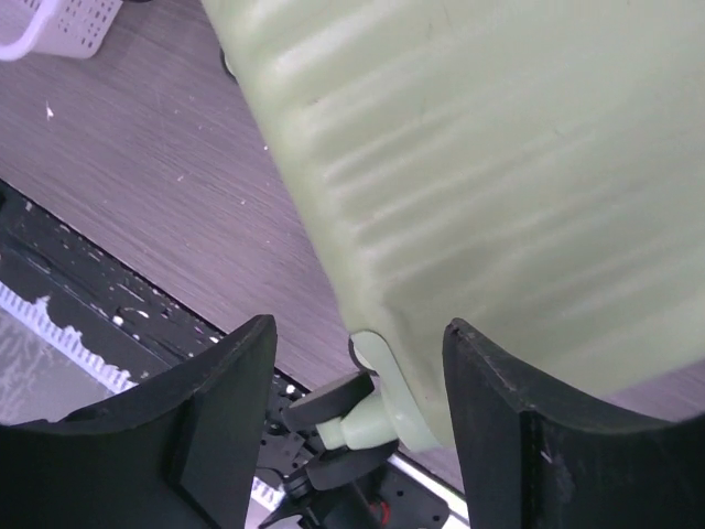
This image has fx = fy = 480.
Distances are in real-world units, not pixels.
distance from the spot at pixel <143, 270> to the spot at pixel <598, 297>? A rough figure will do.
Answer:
Around 472 mm, point to point.
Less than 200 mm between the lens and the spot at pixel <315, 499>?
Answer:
no
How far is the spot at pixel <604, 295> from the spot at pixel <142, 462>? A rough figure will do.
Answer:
Best guess: 190 mm.
